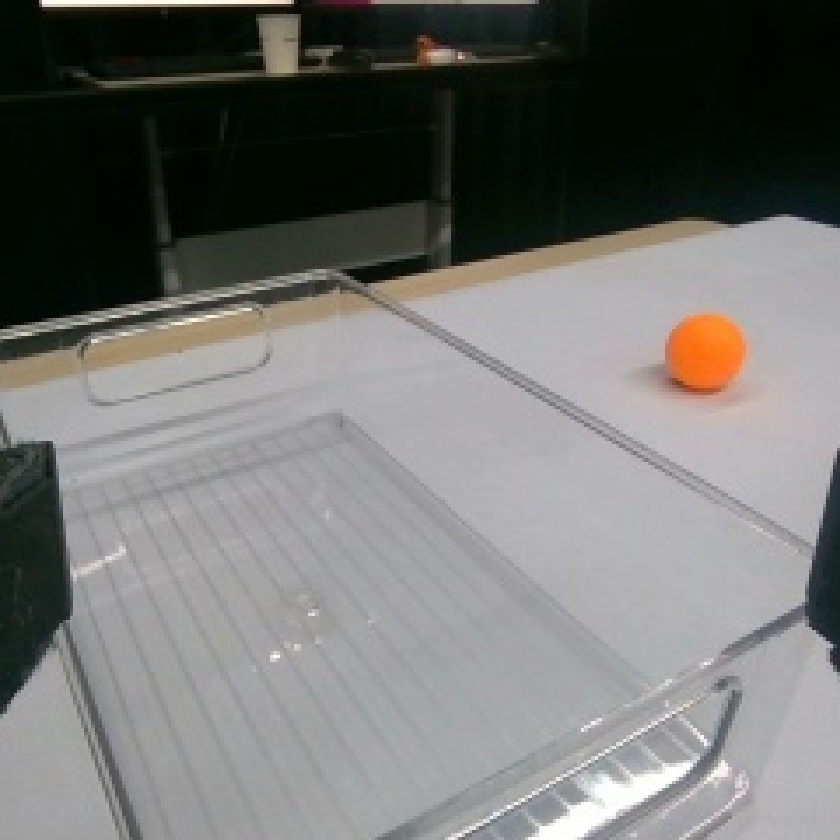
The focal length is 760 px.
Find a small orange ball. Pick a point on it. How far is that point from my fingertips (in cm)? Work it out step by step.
Where the fingertips would meet: pixel (435, 470), depth: about 11.4 cm
Small orange ball: pixel (708, 344), depth: about 39.6 cm
Ahead = object depth - fingertip depth = 39.6 - 11.4 = 28.2 cm
Right of the fingertips: about 16.7 cm
Down from the fingertips: about -4.7 cm
Distance = sqrt(ahead^2 + right^2 + down^2) = sqrt(28.2^2 + 16.7^2 + (-4.7)^2) = 33.1 cm
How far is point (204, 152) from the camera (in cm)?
180.0
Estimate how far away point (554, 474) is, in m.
0.253
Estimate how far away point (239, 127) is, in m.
1.808
